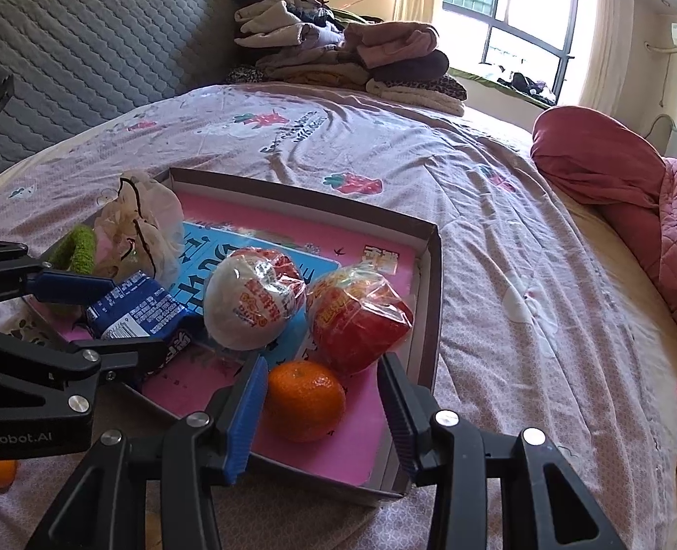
Length of the straight line joining point [349, 377] and point [252, 231] (cm)? Just the number. 16.3
So how far away from us is point [427, 449] in this picture (cm)? Just the number. 6.8
what depth is point [252, 231] at
Answer in cm. Just the number. 26.5
Please compare point [327, 486] and point [300, 449] and say which is nearer to the camera. point [327, 486]
I want the one farther from the camera, point [171, 148] or point [349, 377]. point [171, 148]
